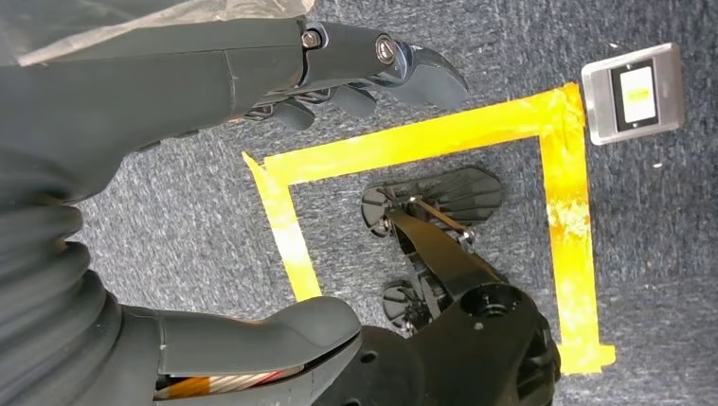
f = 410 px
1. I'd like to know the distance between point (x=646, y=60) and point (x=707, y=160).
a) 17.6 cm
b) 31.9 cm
a
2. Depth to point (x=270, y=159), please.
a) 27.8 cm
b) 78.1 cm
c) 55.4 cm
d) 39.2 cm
b
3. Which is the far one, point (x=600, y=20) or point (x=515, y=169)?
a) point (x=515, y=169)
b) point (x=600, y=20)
a
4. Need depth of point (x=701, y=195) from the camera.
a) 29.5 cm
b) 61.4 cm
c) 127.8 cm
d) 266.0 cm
b
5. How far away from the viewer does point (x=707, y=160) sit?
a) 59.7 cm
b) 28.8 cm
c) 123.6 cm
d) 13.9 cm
a
